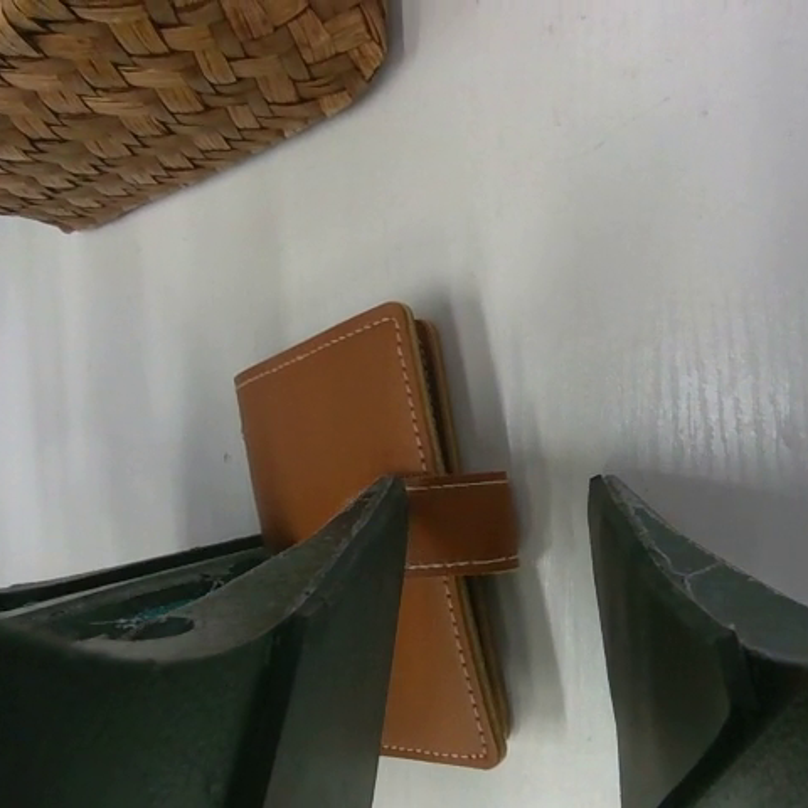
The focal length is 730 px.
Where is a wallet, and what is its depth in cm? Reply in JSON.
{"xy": [345, 408], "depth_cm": 17.6}
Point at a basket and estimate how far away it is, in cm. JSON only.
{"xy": [42, 110], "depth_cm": 17.2}
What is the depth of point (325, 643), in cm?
8.2
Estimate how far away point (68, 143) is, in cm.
19.1
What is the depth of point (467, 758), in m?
0.162
